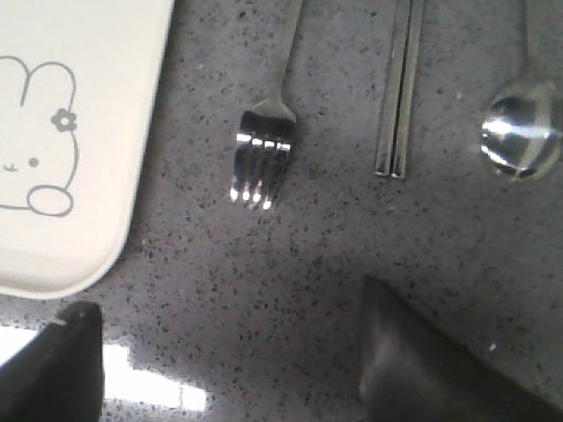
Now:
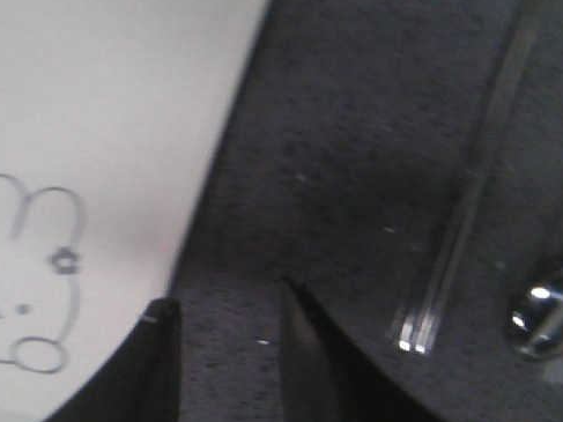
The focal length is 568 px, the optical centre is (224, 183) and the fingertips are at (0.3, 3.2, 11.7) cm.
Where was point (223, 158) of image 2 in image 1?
[188, 29]
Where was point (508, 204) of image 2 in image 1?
[451, 40]
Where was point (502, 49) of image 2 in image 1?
out of view
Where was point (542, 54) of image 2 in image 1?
out of view
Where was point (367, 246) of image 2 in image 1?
[327, 89]
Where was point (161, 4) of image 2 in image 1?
out of view
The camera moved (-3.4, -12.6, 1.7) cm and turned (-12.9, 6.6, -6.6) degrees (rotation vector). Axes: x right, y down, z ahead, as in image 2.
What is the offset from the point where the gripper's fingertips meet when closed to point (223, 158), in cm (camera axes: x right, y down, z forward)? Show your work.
Same point in image 1: (188, 29)
Lens distortion: small
Corrected for the turn = (188, 29) rotated by (12.9, -6.6, 6.6) degrees = (143, -131)
Disparity in y = -131 - 158 = -289 px
Pixels from centre = -131 - 183 = -314 px
Depth = (focal length * move down - pixels from centre * move ahead) / disparity = (568 * (-12.6) - (-314) * 1.7) / (-289) = (-7156.8 - (-533.8)) / (-289) = -6623 / (-289) = 22.9 cm
Right of the camera = (x - centre x) * depth / focal length = (223 - 224) * 22.9 / 568 = 0.0 cm
Down from the camera = (y - centre y) * depth / focal length = (158 - 183) * 22.9 / 568 = -1.0 cm
From the fingertips = (right, down, depth) - fingertips = (0.0, -1.0, 22.9) - (0.3, 3.2, 11.7) = (-0.3, -4.2, 11.2) cm
Is that point where the fingertips would close? no
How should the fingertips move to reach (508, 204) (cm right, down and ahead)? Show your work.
Same point in image 1: (451, 40)
Lens distortion: small
Corrected for the turn = (451, 40) rotated by (12.9, -6.6, 6.6) degrees = (416, -72)
Disparity in y = -72 - 204 = -276 px
Pixels from centre = -72 - 183 = -255 px
Depth = (focal length * move down - pixels from centre * move ahead) / disparity = (568 * (-12.6) - (-255) * 1.7) / (-276) = (-7156.8 - (-433.5)) / (-276) = -6723.3 / (-276) = 24.4 cm
Right of the camera = (x - centre x) * depth / focal length = (508 - 224) * 24.4 / 568 = 12.2 cm
Down from the camera = (y - centre y) * depth / focal length = (204 - 183) * 24.4 / 568 = 0.9 cm
From the fingertips = (right, down, depth) - fingertips = (12.2, 0.9, 24.4) - (0.3, 3.2, 11.7) = (11.9, -2.3, 12.7) cm
Is that point where the fingertips would close? no
